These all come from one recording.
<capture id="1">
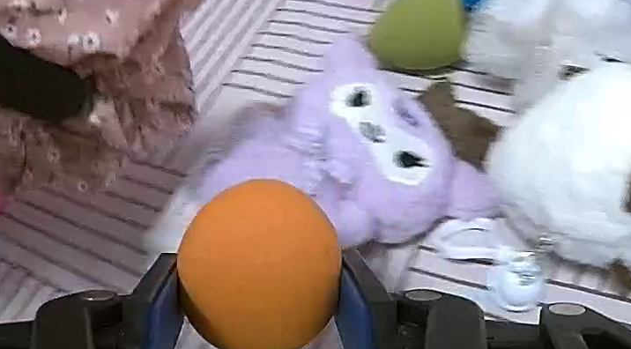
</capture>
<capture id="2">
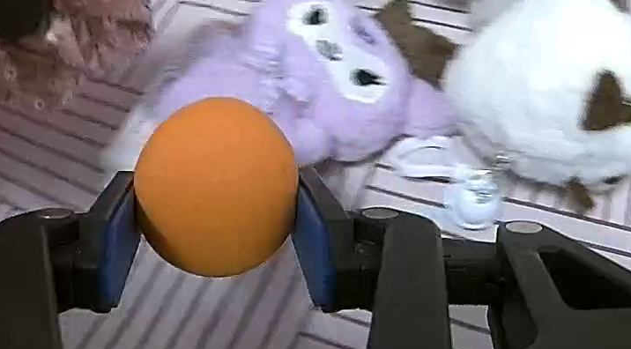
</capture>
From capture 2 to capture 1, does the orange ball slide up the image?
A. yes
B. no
B

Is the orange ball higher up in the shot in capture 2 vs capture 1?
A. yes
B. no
A

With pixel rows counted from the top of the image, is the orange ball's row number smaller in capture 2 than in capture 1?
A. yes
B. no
A

